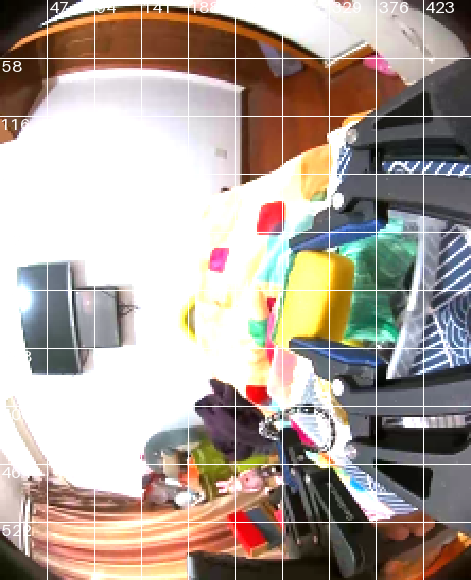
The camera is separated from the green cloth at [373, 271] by 14.8 cm.
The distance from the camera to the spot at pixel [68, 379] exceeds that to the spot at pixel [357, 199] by 106.0 cm.
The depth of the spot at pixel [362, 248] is 15.1 cm.
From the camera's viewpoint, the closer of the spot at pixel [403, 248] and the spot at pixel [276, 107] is the spot at pixel [403, 248].
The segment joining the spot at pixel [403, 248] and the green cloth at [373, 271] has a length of 3.0 cm.
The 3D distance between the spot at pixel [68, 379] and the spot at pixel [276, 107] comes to 246.1 cm.
